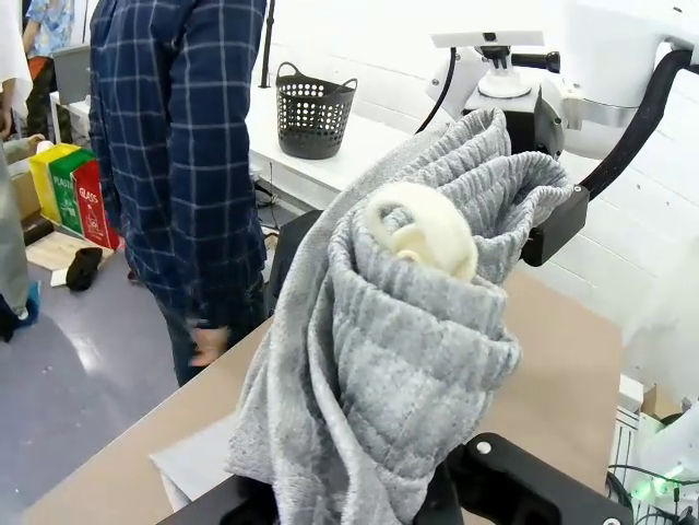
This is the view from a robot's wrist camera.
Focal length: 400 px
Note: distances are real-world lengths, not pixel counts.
The segment joining the spot at pixel <262, 92> and the spot at pixel <317, 92> has a length of 61 cm.
The camera's distance to the spot at pixel <553, 400> comes out to 56 cm.
Measured from the camera, the spot at pixel <386, 32> is 162 cm away.
The depth of the spot at pixel <317, 92> is 111 cm.
Between the spot at pixel <262, 92> and the spot at pixel <436, 382>, the one that lies farther from the camera is the spot at pixel <262, 92>.
As far as I can tell, the spot at pixel <83, 238> is 191 cm from the camera.
The camera is separated from the spot at pixel <368, 102> by 184 cm.
